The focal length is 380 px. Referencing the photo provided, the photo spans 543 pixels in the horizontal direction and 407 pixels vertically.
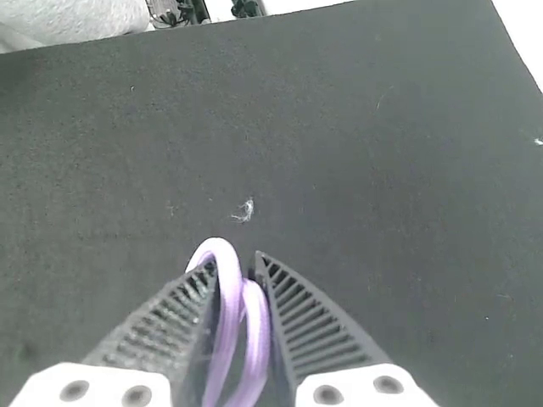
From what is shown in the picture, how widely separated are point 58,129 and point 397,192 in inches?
10.32

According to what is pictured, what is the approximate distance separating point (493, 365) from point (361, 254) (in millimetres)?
116

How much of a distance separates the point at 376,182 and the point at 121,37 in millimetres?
234

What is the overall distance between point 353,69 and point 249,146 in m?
0.108

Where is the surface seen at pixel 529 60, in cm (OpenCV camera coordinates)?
(22.0, -11.7, 32.1)

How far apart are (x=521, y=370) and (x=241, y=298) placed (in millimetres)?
250

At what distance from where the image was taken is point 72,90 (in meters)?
0.302

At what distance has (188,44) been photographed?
0.315m

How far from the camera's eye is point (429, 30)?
0.328 metres

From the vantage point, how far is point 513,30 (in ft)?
1.071

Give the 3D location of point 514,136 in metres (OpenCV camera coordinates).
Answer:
(0.198, -0.051, 0.308)

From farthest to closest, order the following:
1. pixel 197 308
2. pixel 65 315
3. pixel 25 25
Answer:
pixel 25 25 → pixel 65 315 → pixel 197 308

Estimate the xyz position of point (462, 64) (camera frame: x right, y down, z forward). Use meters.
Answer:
(0.163, -0.113, 0.321)

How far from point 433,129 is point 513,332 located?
0.523 feet

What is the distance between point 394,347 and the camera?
0.265 m

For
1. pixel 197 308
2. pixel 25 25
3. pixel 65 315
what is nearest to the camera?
pixel 197 308

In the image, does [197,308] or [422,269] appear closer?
[197,308]

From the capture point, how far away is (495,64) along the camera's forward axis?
0.323 metres

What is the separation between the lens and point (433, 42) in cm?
32.5

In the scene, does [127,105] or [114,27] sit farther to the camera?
[114,27]

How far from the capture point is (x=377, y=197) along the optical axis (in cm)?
29.1

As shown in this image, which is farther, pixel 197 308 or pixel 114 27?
pixel 114 27

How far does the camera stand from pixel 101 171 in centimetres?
28.7
